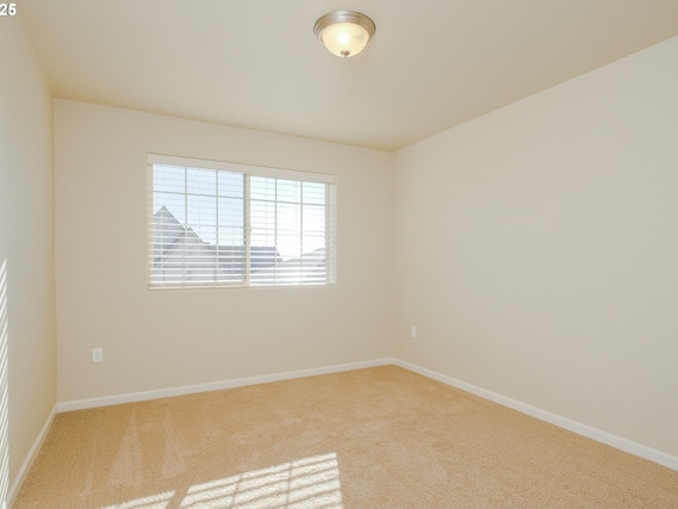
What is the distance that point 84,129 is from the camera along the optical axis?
10.8 feet

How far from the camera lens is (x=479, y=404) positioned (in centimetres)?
334

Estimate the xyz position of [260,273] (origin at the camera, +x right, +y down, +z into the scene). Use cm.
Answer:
(-79, 19, 404)

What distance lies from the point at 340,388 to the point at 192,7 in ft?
10.3

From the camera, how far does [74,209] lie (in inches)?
128

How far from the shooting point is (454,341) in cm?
387

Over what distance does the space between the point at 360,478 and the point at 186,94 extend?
2.94m

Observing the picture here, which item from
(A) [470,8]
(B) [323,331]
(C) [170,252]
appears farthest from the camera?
(B) [323,331]

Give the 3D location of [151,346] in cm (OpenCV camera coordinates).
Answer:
(-163, 80, 352)

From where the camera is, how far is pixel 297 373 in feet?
13.5

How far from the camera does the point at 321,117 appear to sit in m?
3.60

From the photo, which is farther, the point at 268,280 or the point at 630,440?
the point at 268,280

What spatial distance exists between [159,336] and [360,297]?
209 centimetres

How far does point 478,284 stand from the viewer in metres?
3.62

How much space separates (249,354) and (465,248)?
230cm

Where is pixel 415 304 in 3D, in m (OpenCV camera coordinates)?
(0.84, 0.55, 4.40)

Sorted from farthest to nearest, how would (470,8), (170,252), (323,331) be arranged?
(323,331)
(170,252)
(470,8)

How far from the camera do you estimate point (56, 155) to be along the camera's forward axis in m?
3.20

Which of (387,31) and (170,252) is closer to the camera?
(387,31)

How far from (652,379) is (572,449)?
65cm

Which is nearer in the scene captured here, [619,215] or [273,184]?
[619,215]

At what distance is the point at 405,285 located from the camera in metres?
4.55

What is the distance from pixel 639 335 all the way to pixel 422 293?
2068 mm
